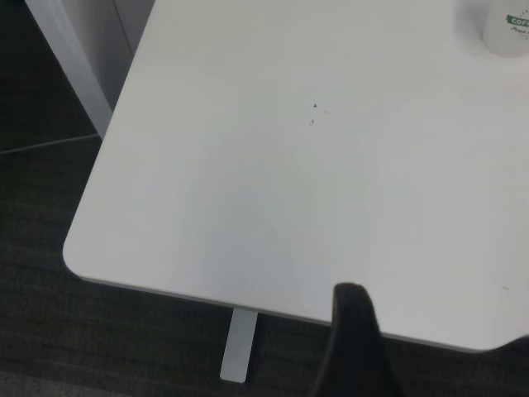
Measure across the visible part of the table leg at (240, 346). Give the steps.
Physical span ≈ 7.2 cm
Edge pixels: (225, 343), (251, 348)
Span in the image = √((251 - 225)² + (348 - 343)²) = 26 px
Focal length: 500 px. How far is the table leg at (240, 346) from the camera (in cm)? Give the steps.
Depth = focal length · physical span / span in the image = 500 · 7.2 / 26 = 138.5 cm
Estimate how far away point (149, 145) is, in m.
0.548
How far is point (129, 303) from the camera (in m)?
1.445
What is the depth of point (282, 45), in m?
0.600
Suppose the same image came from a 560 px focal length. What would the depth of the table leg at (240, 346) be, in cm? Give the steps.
Depth = focal length · physical span / span in the image = 560 · 7.2 / 26 = 155.1 cm
